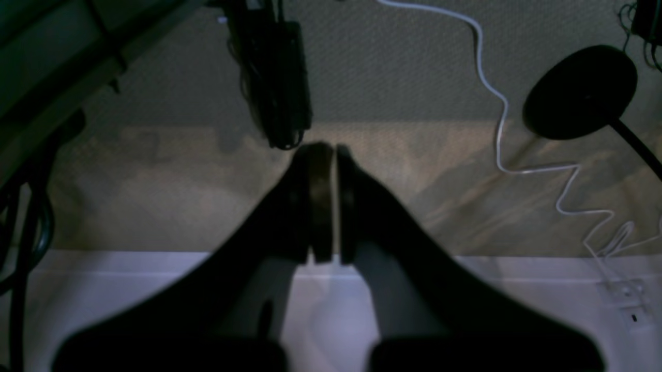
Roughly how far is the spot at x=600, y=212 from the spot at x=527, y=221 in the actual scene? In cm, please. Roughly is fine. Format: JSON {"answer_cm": 10}
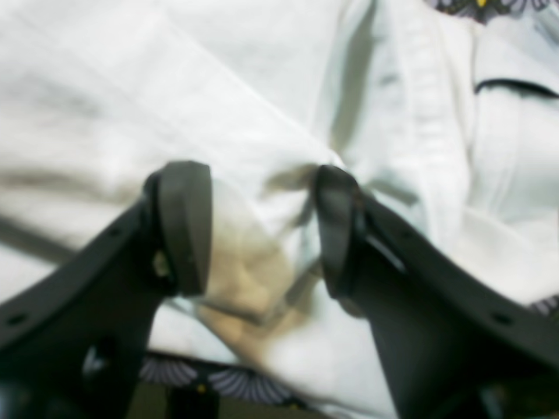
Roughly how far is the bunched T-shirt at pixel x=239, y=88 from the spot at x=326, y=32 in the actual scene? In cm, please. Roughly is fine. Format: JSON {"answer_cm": 4}
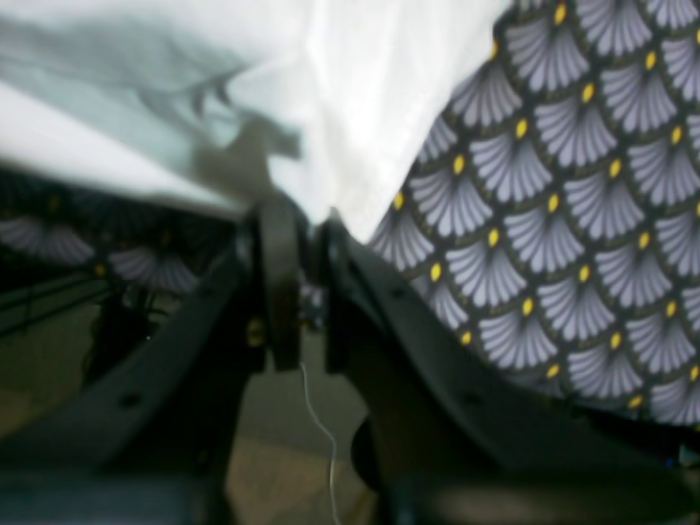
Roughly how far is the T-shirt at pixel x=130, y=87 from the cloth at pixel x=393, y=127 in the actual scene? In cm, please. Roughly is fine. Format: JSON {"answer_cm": 8}
